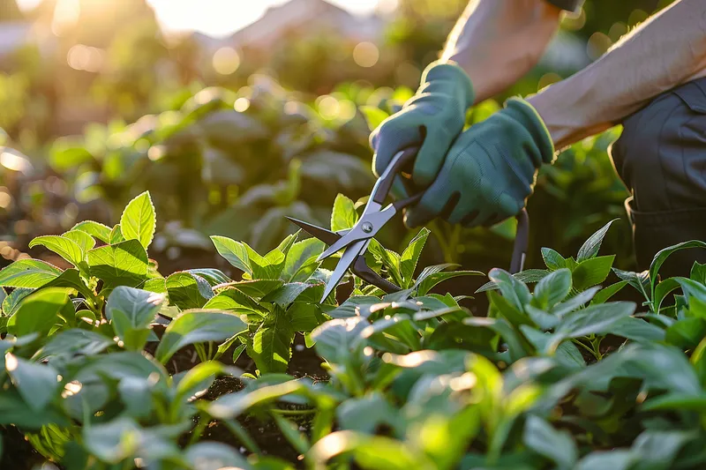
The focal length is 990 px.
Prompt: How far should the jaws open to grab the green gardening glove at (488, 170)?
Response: Around 10.7 cm across.

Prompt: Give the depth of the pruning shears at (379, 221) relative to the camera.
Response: That's 99.0 cm.

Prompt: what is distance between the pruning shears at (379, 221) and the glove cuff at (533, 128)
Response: About 25.3 cm.

